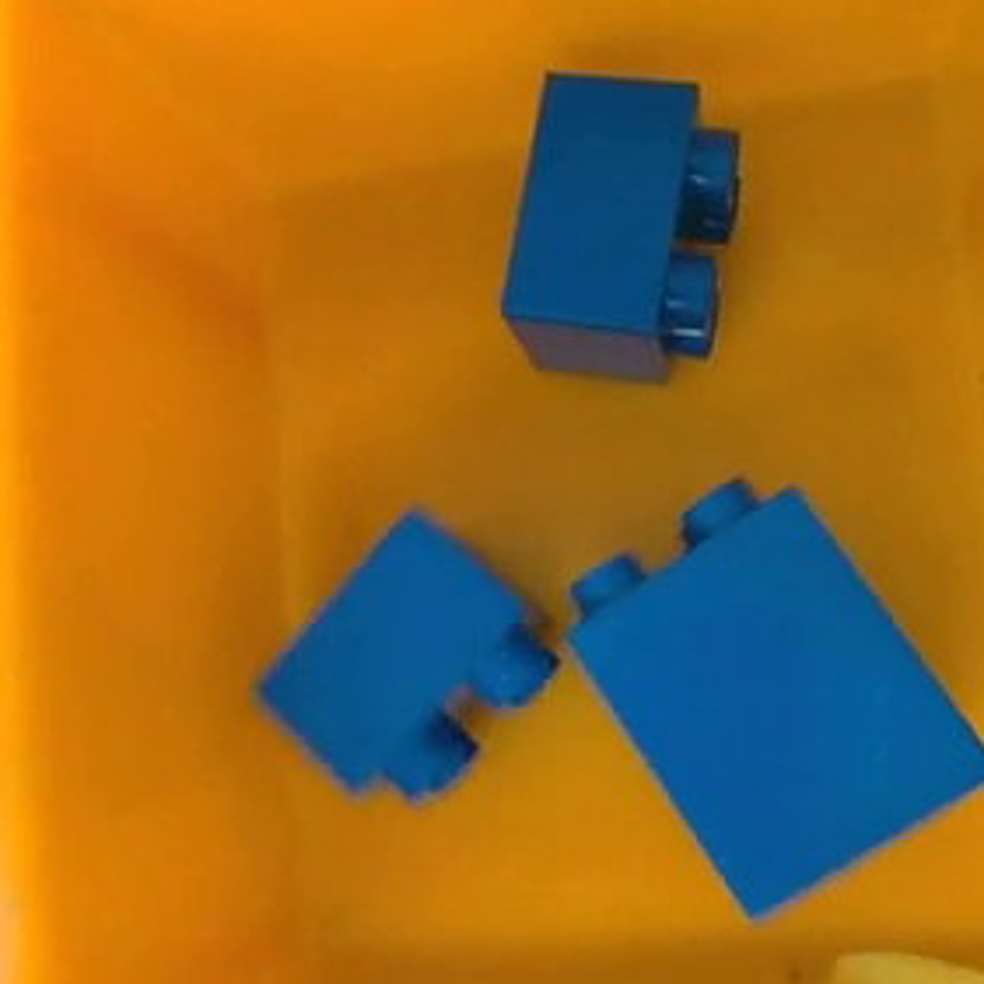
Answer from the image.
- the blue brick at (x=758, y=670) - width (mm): 31
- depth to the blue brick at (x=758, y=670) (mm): 155
